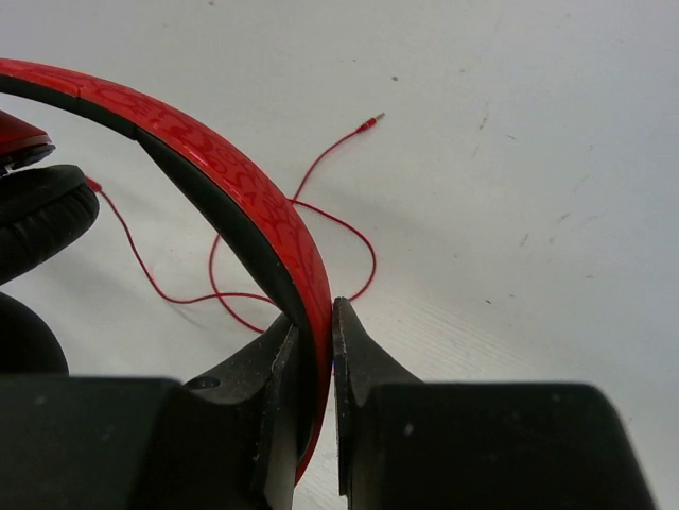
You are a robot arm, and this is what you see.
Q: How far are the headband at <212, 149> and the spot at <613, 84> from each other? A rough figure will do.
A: About 467 millimeters, straight-line.
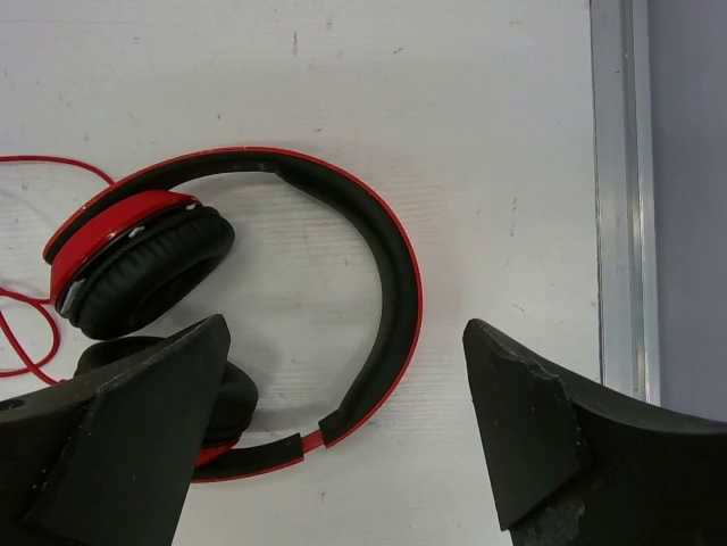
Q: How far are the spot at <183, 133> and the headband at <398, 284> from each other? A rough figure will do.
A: About 162 millimeters, straight-line.
